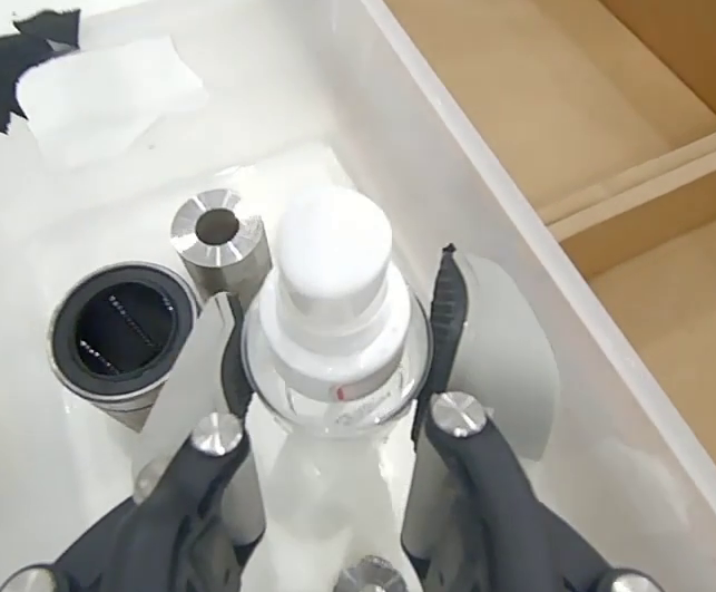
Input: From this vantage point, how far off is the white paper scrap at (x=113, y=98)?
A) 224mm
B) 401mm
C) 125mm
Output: A)
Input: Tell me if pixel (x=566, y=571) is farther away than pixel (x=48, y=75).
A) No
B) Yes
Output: A)
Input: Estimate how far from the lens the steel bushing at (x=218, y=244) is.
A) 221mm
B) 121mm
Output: A)
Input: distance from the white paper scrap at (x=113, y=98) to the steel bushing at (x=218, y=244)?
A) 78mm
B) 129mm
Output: A)
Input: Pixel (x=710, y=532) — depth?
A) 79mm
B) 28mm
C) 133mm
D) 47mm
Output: C)
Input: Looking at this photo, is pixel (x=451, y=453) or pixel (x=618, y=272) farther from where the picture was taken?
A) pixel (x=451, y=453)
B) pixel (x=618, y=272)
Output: B)
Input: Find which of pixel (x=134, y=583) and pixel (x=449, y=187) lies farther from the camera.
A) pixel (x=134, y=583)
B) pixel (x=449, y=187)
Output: B)
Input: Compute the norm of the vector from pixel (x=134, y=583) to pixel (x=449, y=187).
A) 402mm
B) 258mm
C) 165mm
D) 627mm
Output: C)
